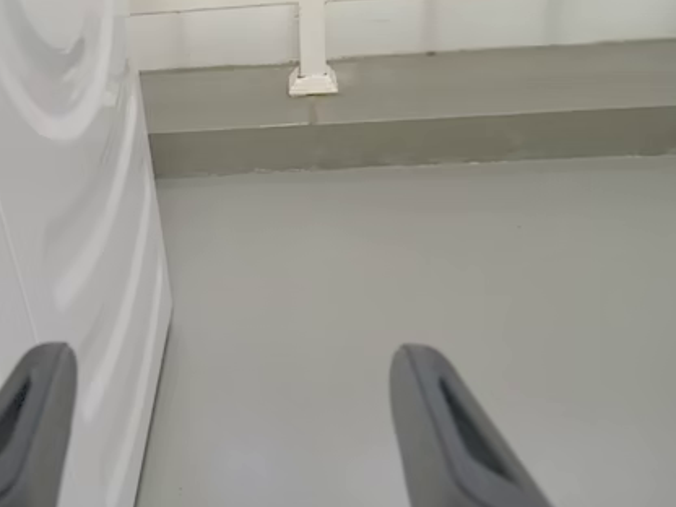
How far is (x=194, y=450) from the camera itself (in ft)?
2.473

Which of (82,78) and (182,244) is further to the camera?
(182,244)

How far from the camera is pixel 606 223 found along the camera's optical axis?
1110 mm

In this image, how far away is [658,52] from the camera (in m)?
1.436

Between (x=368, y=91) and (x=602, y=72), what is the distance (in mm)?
371

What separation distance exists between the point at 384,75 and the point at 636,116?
388 millimetres

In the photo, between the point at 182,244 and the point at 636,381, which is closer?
the point at 636,381

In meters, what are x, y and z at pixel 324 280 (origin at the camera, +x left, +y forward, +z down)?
(0.021, 1.002, 0.033)

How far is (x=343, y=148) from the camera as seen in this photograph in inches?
48.80

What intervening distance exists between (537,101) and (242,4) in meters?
0.472

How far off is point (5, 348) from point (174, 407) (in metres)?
0.429

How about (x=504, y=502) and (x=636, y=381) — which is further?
(x=636, y=381)

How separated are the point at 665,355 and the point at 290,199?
539mm

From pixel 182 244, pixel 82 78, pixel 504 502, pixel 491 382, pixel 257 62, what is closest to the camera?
pixel 504 502

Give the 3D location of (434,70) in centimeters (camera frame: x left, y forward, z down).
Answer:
(-15.3, 139.7, -30.5)

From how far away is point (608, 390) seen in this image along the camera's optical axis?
2.736 feet

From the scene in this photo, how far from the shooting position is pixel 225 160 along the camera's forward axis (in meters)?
1.240

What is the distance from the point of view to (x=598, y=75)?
1.355 meters

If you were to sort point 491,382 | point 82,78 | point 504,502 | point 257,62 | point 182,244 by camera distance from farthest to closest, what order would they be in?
point 257,62 → point 182,244 → point 491,382 → point 82,78 → point 504,502

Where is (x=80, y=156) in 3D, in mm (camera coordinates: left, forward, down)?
(184, 551, -70)

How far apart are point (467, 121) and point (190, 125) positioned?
16.19 inches

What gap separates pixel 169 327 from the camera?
91.8cm

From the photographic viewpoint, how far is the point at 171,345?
0.891 m
